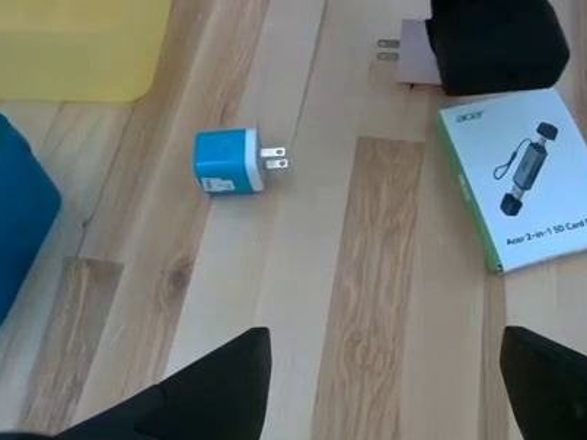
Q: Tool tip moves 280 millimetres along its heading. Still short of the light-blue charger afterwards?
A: Nope.
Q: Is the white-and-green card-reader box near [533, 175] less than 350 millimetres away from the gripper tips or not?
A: Yep.
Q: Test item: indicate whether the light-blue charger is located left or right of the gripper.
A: From what I can see, left.
